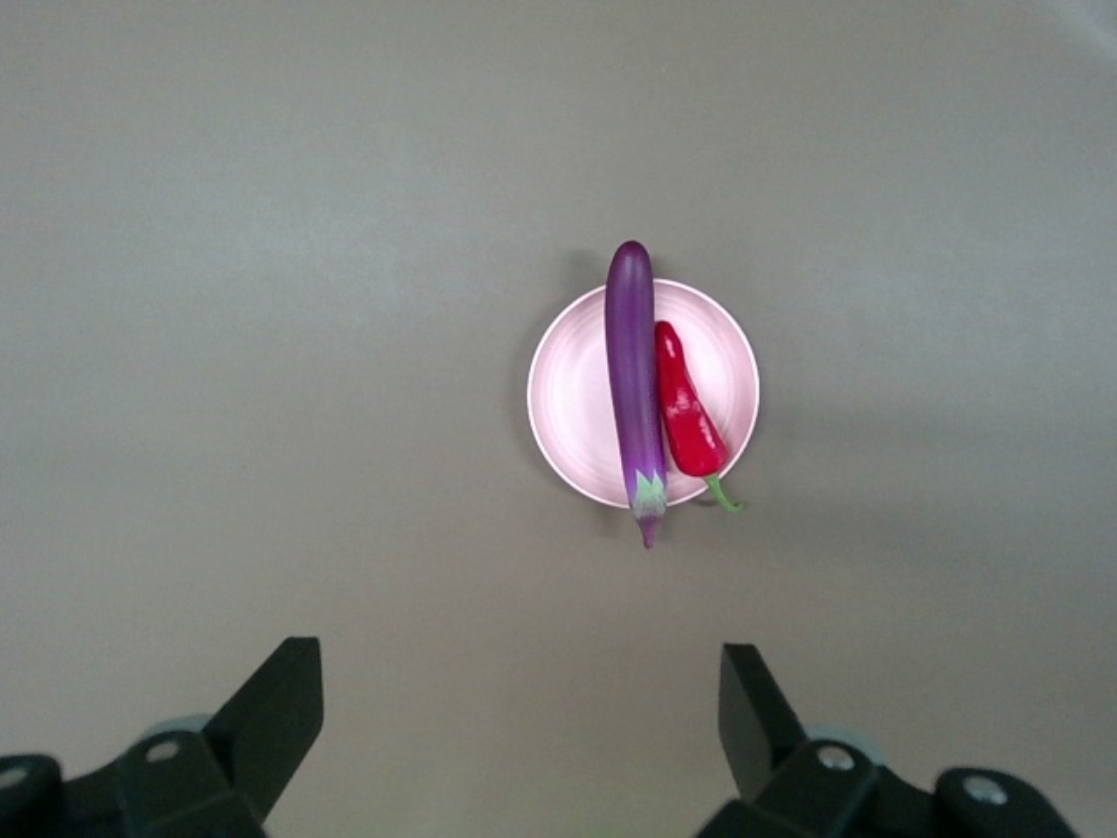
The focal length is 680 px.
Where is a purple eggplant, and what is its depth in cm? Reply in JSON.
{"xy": [630, 288], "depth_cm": 52.6}
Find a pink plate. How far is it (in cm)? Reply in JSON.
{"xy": [568, 379], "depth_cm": 58.8}
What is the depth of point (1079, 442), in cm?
61.1
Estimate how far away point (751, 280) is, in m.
0.589
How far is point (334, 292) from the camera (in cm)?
58.6
